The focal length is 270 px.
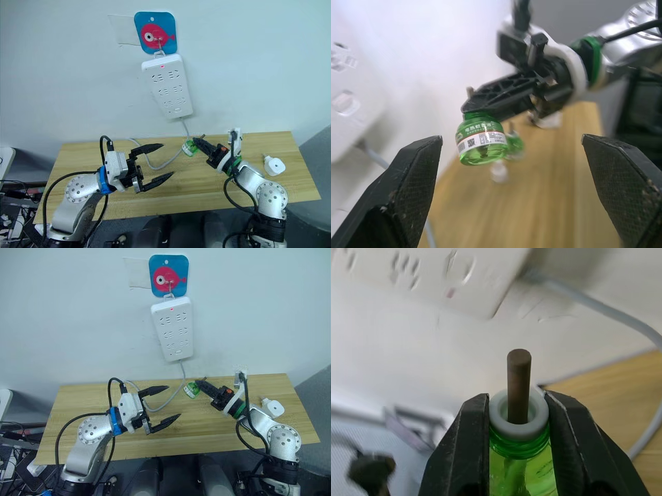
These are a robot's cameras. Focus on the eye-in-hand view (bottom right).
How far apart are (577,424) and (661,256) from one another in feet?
0.554

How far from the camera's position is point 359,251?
0.163 metres

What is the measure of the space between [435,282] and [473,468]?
0.145 m

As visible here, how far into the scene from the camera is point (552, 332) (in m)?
0.296

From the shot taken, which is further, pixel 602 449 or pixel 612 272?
pixel 612 272

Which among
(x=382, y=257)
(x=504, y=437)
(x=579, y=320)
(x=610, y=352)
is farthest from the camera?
(x=610, y=352)

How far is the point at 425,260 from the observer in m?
0.165

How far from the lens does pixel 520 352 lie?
0.261 ft

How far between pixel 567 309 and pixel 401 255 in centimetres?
14.9

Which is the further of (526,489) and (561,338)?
(561,338)

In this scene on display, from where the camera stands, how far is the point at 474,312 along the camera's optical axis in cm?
19.3

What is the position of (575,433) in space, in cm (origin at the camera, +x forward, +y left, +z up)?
(7.0, -2.1, -1.6)

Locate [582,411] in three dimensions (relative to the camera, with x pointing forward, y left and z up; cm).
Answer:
(7.8, -2.5, -1.2)

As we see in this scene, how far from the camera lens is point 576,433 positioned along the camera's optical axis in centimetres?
7.0

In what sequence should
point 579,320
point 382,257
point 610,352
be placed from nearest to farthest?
1. point 382,257
2. point 579,320
3. point 610,352

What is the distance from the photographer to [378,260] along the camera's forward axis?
0.546 ft

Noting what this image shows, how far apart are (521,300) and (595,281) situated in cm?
6.7

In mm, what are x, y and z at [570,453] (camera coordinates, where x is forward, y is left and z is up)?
(68, -19, -21)

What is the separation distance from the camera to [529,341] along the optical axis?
32.7 centimetres

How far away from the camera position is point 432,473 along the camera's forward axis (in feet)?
0.203

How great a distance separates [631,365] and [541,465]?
0.239 meters

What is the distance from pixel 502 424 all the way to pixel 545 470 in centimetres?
2.5

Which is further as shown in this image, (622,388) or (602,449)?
(622,388)
